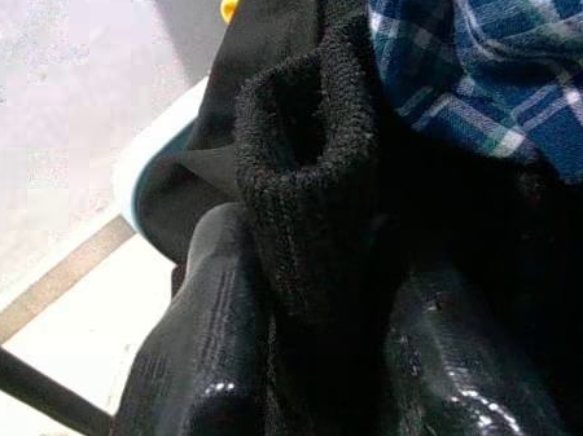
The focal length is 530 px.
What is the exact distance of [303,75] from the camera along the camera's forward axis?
0.261 feet

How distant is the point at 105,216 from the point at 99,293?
0.159 m

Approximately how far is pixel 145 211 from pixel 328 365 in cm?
22.8

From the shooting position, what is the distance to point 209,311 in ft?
0.207

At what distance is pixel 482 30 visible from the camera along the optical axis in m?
0.063

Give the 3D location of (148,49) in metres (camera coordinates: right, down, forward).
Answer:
(-0.277, -0.325, 0.997)

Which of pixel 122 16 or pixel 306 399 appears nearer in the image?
pixel 306 399

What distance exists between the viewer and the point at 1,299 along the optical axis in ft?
3.377

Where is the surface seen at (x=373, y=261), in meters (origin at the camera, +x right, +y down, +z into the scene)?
(0.012, 0.006, 0.075)

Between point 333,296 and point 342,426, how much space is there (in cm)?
2.9

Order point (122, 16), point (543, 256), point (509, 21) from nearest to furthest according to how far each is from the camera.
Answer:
point (509, 21) < point (543, 256) < point (122, 16)

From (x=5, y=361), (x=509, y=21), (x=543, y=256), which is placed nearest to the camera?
(x=509, y=21)

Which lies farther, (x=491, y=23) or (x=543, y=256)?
(x=543, y=256)

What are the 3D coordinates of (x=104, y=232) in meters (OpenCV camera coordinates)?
(-0.389, 0.029, 1.078)

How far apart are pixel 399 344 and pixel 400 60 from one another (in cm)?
3.7

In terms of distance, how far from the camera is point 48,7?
878mm

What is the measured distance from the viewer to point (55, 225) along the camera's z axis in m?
1.033

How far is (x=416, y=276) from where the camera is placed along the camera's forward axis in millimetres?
70

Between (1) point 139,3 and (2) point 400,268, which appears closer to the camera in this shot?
(2) point 400,268

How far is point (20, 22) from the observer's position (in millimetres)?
865

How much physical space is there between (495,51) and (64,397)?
2.341 ft

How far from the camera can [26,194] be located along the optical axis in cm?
97.6

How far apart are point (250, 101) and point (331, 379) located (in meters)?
0.044
